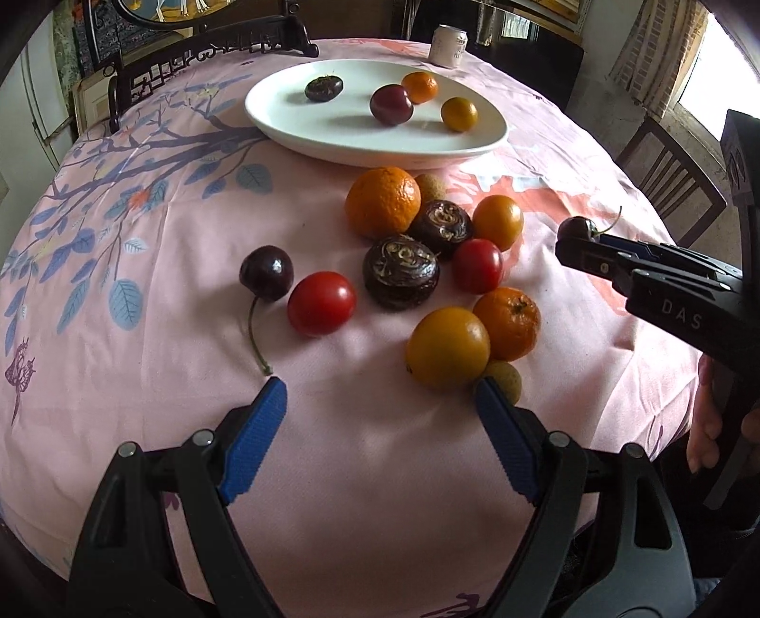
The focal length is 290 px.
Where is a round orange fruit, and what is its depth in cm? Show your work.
Pixel: (384, 198)
Opposite edges: (345, 213), (419, 191)
Size in the image = sqrt((419 - 345)**2 + (213 - 191)**2) = 77 px
True size ~ 4.3 cm
Distance from the camera = focal length * true size / size in the image = 290 * 4.3 / 77 = 16.2 cm
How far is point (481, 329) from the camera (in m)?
0.120
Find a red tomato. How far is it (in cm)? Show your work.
Pixel: (323, 301)
Opposite edges: (295, 329), (345, 279)
Size in the image = sqrt((345 - 295)**2 + (329 - 279)**2) = 71 px
True size ~ 3.3 cm
Distance from the camera = focal length * true size / size in the image = 290 * 3.3 / 71 = 13.5 cm
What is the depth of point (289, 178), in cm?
19.5
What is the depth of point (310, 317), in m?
0.127
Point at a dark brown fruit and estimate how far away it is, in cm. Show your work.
Pixel: (402, 271)
Opposite edges: (364, 284), (437, 260)
Size in the image = sqrt((437 - 364)**2 + (284 - 260)**2) = 77 px
True size ~ 3.9 cm
Distance from the camera = focal length * true size / size in the image = 290 * 3.9 / 77 = 14.7 cm
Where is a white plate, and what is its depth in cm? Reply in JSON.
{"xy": [338, 130], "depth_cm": 22.6}
